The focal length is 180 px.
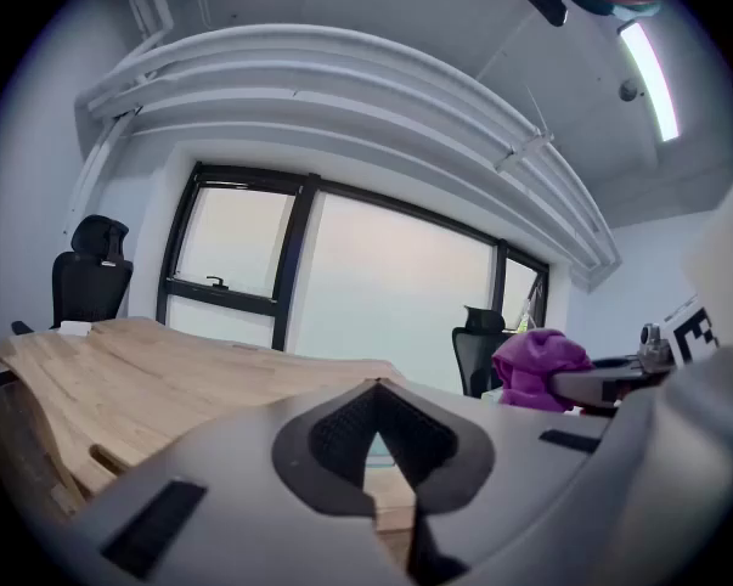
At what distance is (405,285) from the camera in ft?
4.263

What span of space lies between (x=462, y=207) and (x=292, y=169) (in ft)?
3.912

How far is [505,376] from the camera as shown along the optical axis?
17.2 centimetres

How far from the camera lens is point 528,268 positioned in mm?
1642

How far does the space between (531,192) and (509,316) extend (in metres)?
1.223

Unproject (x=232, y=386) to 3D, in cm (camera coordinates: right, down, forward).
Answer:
(-37.1, 25.7, 41.5)

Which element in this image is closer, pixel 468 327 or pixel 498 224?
pixel 468 327

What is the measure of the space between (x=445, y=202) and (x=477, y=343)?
950 millimetres

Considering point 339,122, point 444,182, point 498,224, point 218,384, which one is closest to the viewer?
point 218,384

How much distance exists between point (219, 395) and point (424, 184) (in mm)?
1323

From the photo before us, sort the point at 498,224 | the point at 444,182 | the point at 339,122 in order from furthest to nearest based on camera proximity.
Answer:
the point at 498,224, the point at 444,182, the point at 339,122

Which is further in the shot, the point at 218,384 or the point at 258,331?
the point at 258,331

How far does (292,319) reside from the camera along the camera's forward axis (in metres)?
1.155

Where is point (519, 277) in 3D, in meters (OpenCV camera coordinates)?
(1.678, -0.165, 1.649)

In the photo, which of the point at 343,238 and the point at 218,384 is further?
the point at 343,238

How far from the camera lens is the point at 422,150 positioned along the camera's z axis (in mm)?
932

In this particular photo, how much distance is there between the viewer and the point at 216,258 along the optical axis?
1041 mm

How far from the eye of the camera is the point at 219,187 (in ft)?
3.258

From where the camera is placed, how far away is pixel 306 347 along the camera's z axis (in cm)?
117.4

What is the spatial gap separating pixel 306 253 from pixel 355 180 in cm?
57.9

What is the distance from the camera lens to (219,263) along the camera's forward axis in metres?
1.045

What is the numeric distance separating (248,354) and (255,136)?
1.144 metres

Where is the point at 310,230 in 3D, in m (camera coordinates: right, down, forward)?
(-0.374, -0.417, 1.163)
